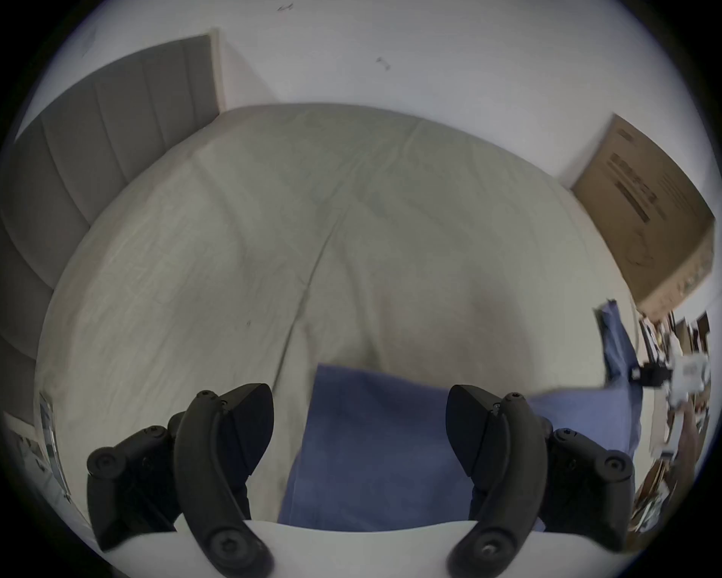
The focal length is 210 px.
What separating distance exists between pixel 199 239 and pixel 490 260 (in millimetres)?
333

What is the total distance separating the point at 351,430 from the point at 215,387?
0.336 feet

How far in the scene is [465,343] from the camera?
16.7cm

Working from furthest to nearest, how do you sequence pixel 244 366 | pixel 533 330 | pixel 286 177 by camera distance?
1. pixel 286 177
2. pixel 533 330
3. pixel 244 366

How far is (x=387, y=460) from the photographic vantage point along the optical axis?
0.364ft

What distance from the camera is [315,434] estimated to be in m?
0.118

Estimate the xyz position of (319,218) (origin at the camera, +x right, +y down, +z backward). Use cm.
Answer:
(-4.4, -7.5, -22.0)

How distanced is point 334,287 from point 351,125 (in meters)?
0.436

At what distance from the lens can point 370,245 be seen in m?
0.208

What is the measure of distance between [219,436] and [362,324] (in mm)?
127

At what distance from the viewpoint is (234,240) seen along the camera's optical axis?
0.192 meters

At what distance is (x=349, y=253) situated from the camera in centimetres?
20.0

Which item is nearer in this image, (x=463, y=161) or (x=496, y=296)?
(x=496, y=296)

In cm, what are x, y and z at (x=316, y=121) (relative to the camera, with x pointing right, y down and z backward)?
(-10.5, -39.4, -40.0)

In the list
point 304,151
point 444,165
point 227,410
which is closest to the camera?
point 227,410

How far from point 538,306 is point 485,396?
0.199m

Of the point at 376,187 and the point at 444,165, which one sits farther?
the point at 444,165

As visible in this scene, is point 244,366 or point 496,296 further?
point 496,296

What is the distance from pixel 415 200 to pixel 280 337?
0.754ft

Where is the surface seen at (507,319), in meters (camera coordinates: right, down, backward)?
(0.149, 0.031, -0.185)

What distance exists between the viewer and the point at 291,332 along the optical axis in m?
0.154

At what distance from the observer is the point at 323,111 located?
1.499 feet

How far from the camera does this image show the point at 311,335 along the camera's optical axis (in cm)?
15.6
